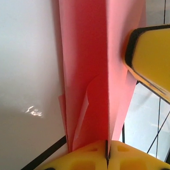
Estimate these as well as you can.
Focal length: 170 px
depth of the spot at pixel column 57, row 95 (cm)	7.1
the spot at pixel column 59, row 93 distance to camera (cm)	7.1
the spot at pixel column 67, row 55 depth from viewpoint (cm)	6.8
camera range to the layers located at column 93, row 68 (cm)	7.2
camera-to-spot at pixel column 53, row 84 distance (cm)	6.8
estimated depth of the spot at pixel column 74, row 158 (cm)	7.2
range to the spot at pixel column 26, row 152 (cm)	6.3
